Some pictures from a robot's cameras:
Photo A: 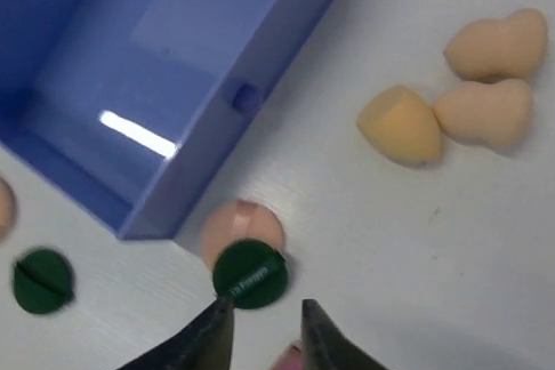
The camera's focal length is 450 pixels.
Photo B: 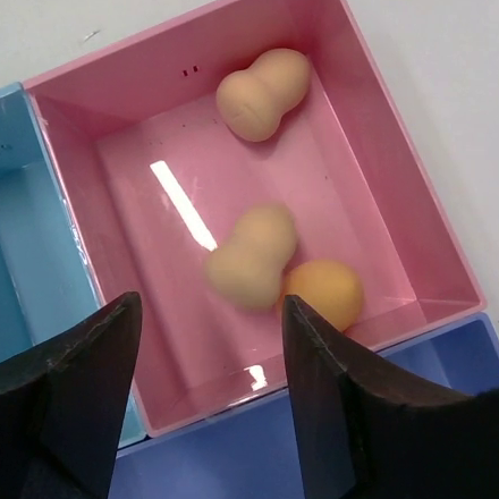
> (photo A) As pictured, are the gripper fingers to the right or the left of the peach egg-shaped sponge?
Left.
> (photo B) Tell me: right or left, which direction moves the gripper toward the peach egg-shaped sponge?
Right.
